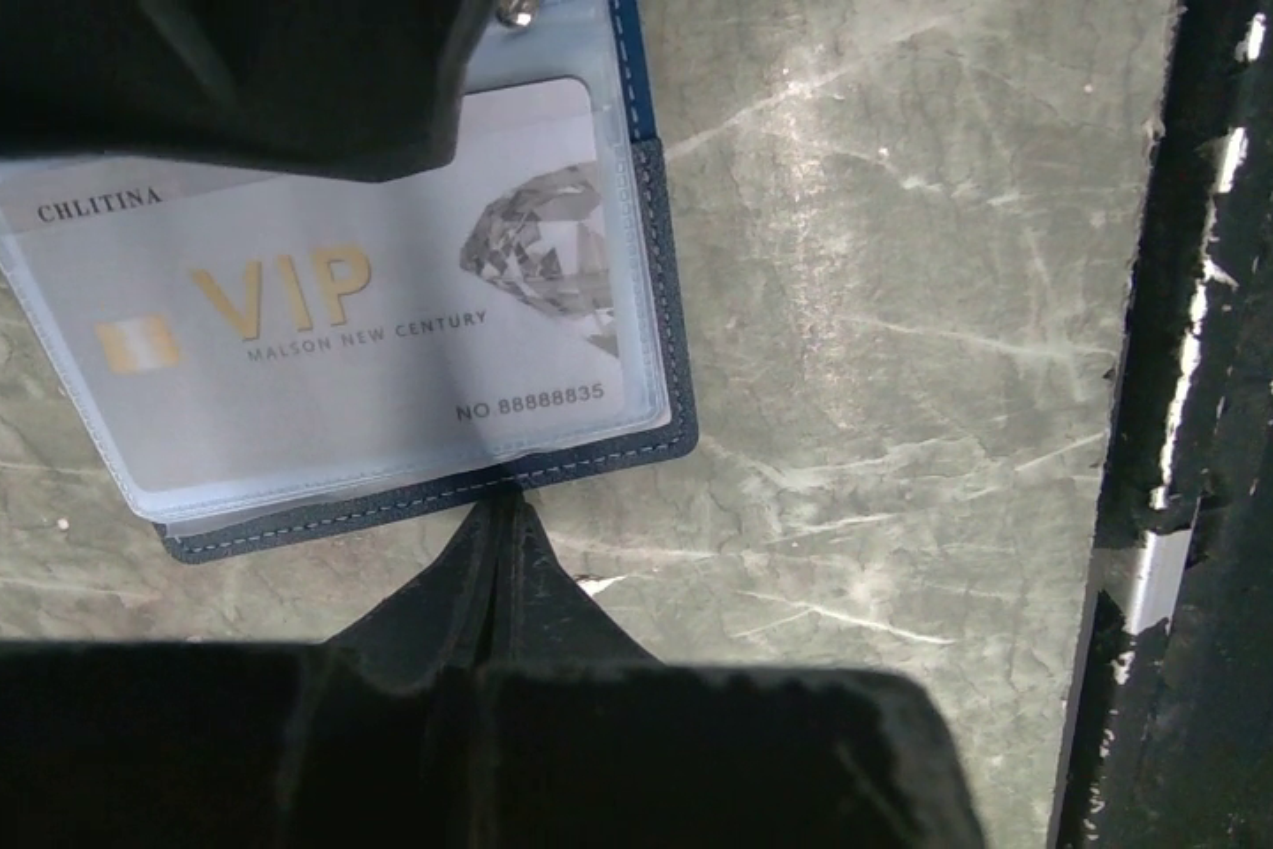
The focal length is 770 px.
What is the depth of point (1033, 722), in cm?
19.2
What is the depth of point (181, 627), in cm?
16.2
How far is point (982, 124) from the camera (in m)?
0.121
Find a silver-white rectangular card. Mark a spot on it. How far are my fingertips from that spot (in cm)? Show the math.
Where the fingertips would meet: pixel (509, 519), depth: about 14.9 cm
Silver-white rectangular card: pixel (320, 336), depth: about 12.1 cm
Ahead = object depth - fingertip depth = 12.1 - 14.9 = -2.8 cm
Right of the fingertips: about -2.9 cm
Down from the fingertips: about -3.2 cm
Total distance = sqrt(ahead^2 + right^2 + down^2) = sqrt((-2.8)^2 + (-2.9)^2 + (-3.2)^2) = 5.1 cm
